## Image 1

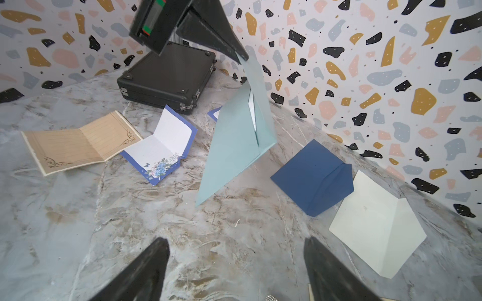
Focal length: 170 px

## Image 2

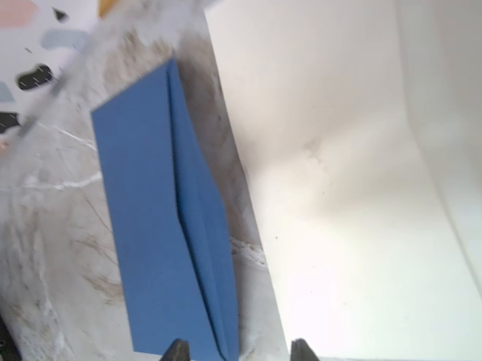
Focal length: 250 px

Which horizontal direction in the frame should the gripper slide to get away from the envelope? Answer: right
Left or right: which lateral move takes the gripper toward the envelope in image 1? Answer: right
